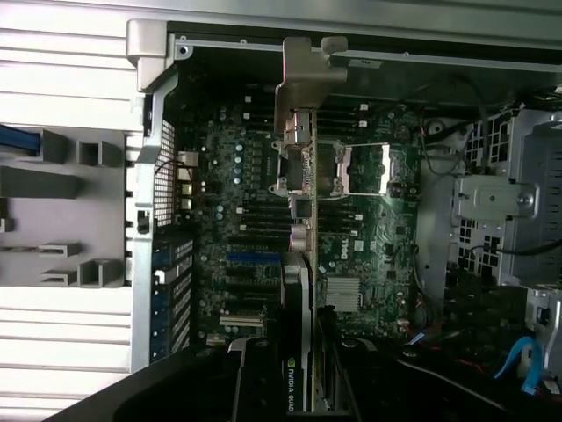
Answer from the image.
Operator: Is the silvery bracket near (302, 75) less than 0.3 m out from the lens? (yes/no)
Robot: yes
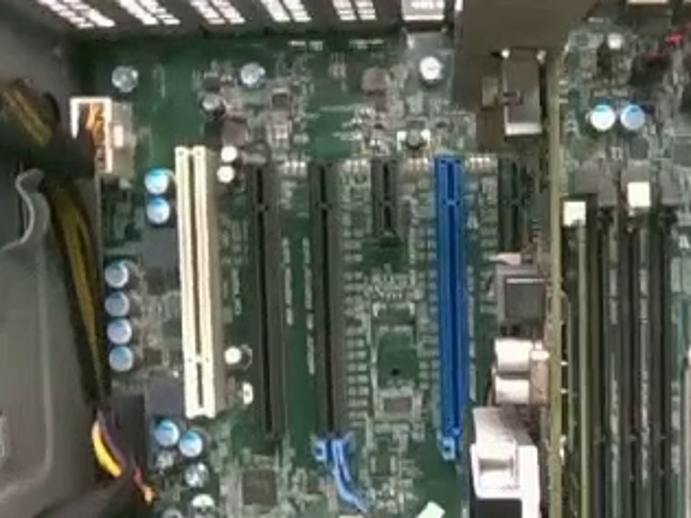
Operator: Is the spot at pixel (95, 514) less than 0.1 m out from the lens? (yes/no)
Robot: no
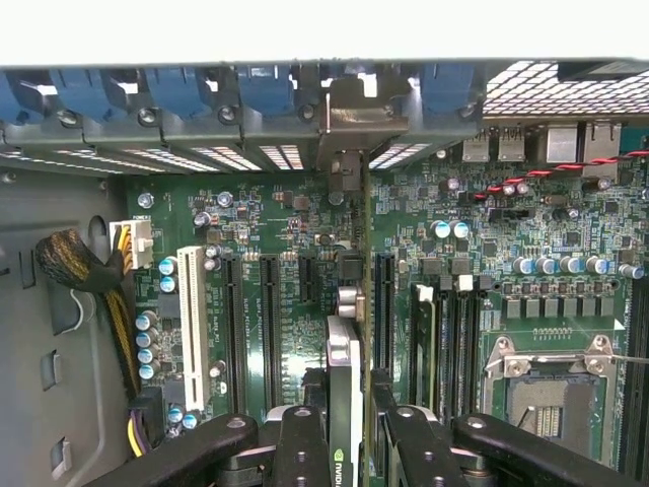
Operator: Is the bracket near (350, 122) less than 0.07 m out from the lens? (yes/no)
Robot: no
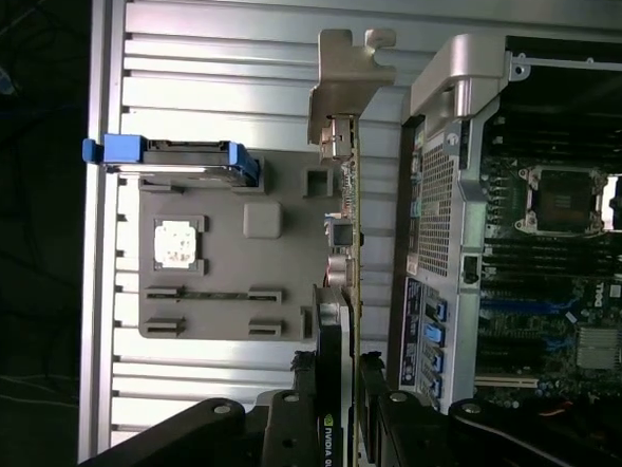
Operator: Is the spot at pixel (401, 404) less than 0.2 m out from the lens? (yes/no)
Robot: yes
